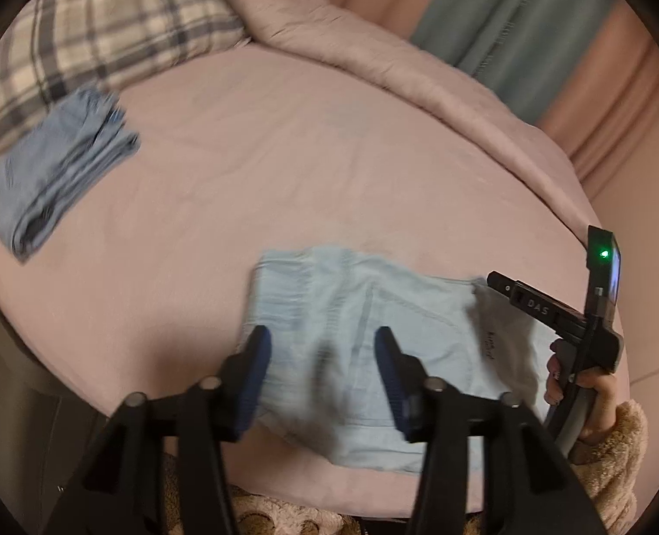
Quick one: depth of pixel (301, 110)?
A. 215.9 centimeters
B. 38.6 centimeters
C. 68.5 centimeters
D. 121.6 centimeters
B. 38.6 centimeters

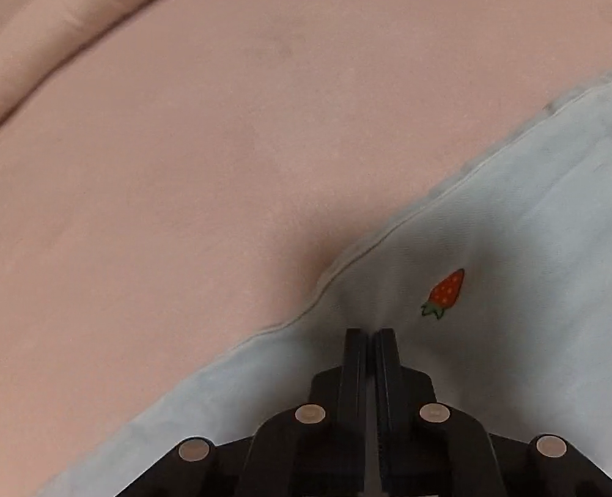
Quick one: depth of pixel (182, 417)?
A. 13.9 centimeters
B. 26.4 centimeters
A. 13.9 centimeters

